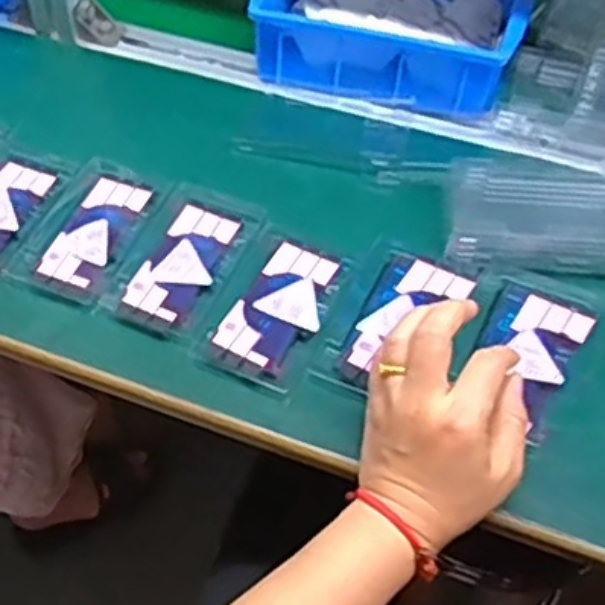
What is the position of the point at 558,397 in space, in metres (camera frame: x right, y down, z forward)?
(0.157, 0.061, 0.573)

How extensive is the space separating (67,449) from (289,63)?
629 millimetres

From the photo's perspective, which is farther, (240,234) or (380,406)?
(240,234)

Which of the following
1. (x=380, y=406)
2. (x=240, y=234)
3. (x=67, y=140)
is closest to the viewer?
(x=380, y=406)

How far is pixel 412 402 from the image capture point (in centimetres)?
48.9

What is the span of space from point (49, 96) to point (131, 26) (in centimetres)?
11.0

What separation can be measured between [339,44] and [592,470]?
14.43 inches

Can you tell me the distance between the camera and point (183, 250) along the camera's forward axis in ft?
2.072

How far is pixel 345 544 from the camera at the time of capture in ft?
1.582

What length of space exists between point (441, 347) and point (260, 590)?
0.162 meters

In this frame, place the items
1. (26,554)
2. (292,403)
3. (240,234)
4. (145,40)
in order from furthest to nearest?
(26,554), (145,40), (240,234), (292,403)

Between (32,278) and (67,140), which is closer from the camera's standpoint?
(32,278)

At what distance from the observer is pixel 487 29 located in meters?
0.771

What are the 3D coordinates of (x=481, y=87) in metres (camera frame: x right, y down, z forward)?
(0.129, -0.157, 0.702)

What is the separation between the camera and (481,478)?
0.490 m

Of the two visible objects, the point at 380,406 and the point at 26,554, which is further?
the point at 26,554

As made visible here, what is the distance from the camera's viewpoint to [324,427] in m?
0.556

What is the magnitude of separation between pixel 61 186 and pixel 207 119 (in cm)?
13.4

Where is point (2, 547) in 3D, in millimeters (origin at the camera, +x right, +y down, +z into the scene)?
(-420, 344, 1183)

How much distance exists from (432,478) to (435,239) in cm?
21.3

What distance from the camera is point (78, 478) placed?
1257mm

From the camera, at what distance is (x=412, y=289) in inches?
24.34

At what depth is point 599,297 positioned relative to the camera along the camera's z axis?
62.4 cm
